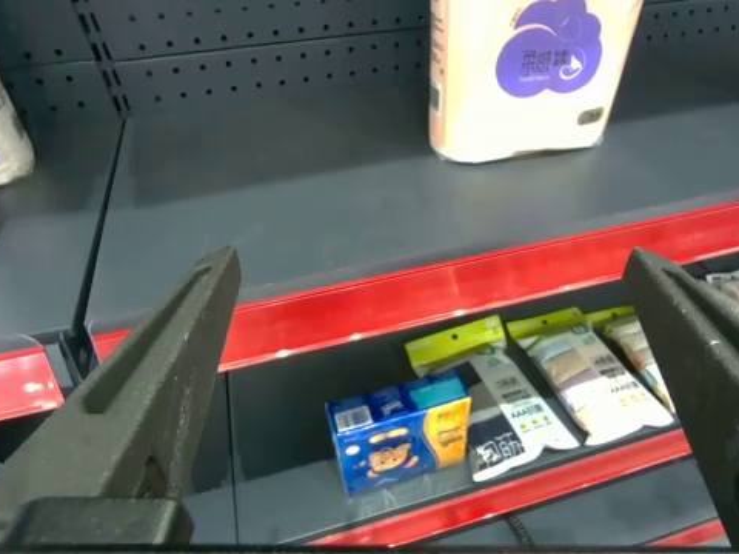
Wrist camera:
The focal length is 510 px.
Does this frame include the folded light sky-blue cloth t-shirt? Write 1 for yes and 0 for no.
0

At which pixel can you see a toilet paper pack, and how far away, in m?
[530, 70], 0.378 metres

